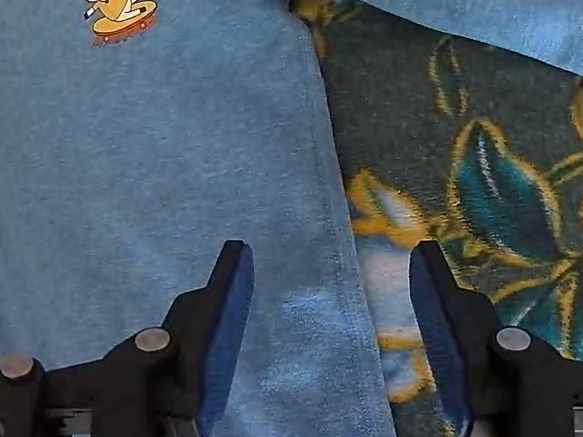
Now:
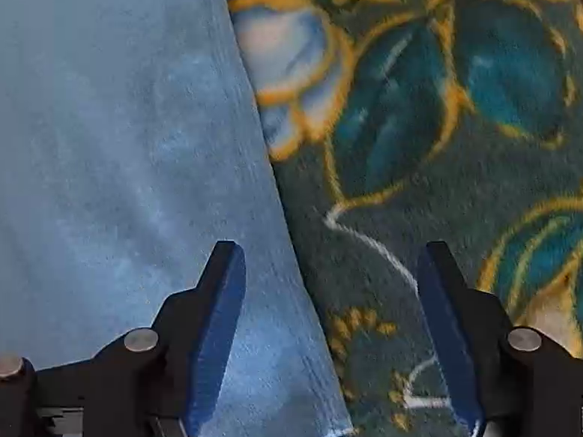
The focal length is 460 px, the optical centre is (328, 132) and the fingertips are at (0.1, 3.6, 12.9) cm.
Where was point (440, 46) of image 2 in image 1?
[559, 316]
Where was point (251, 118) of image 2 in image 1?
[373, 362]
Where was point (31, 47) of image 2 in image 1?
[88, 190]
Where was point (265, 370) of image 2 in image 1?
out of view
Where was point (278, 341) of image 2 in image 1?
out of view
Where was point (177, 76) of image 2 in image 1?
[293, 308]
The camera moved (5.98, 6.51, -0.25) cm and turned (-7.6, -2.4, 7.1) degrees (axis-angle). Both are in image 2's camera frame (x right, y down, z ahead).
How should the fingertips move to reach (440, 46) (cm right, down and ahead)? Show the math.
Match in image 1: (559, 316)
Lens distortion: too large to triangulate
Estimated depth ≈ 14.7 cm
Right of the camera = (x - centre x) × depth / focal length = (440 - 328) × 14.7 / 460 = 3.6 cm
Down from the camera = (y - centre y) × depth / focal length = (46 - 132) × 14.7 / 460 = -2.7 cm
From the fingertips = (right, down, depth) - fingertips = (3.6, -2.7, 14.7) - (0.1, 3.6, 12.9) = (3.5, -6.3, 1.8) cm
Is that point where the fingertips would close? no
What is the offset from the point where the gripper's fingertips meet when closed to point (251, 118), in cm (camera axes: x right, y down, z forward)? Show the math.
Match in image 1: (373, 362)
Lens distortion: too large to triangulate
Estimated depth ≈ 16.4 cm
Right of the camera = (x - centre x) × depth / focal length = (251 - 328) × 16.4 / 460 = -2.7 cm
Down from the camera = (y - centre y) × depth / focal length = (118 - 132) × 16.4 / 460 = -0.5 cm
From the fingertips = (right, down, depth) - fingertips = (-2.7, -0.5, 16.4) - (0.1, 3.6, 12.9) = (-2.8, -4.1, 3.5) cm
Is that point where the fingertips would close? no
